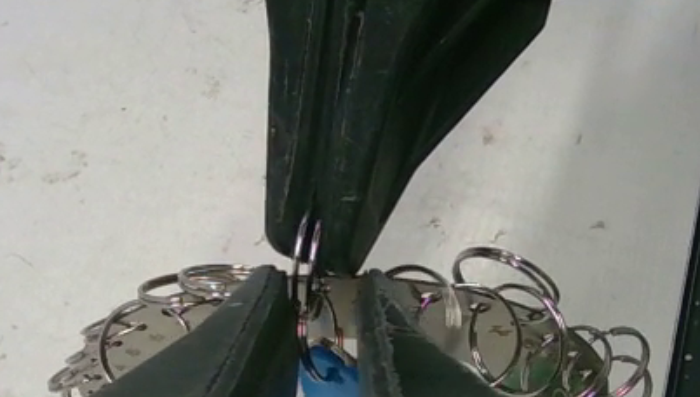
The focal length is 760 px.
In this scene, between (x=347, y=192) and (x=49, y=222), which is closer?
(x=347, y=192)

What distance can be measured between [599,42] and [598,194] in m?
0.101

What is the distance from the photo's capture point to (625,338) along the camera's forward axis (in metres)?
0.295

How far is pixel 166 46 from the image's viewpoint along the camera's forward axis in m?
0.446

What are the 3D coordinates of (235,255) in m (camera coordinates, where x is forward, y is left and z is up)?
(0.346, 0.052, -0.026)

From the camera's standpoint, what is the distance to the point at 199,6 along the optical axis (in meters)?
0.466

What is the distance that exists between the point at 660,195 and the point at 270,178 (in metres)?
0.244

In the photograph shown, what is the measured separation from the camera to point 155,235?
361 millimetres

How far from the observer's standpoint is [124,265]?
35.2 centimetres

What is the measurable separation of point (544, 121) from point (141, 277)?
0.205 m

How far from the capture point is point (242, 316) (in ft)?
0.368

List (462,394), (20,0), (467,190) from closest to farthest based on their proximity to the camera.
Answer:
(462,394) < (467,190) < (20,0)

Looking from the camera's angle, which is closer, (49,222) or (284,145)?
(284,145)

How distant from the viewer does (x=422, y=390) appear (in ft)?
0.277

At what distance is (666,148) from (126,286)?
0.256m

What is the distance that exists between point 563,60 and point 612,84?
1.15 inches

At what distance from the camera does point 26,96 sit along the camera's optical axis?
43.9 cm

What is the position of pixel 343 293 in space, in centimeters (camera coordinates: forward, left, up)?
(14.2, 0.1, -1.8)

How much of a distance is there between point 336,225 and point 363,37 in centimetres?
3.4

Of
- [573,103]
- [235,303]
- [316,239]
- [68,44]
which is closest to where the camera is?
[235,303]

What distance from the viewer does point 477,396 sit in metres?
0.083

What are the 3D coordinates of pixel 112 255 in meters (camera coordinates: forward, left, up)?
(0.356, 0.113, -0.027)

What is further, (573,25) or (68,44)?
(68,44)
